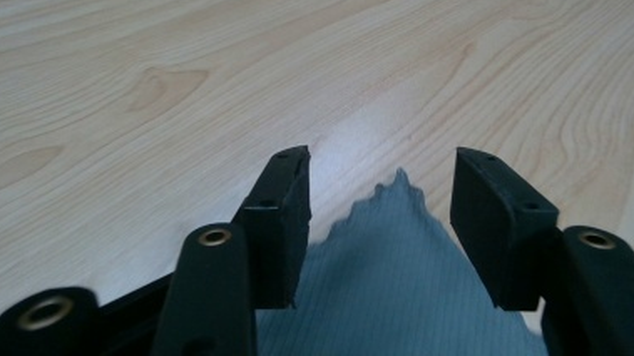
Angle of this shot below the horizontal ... 63 degrees
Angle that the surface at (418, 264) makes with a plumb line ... 90 degrees
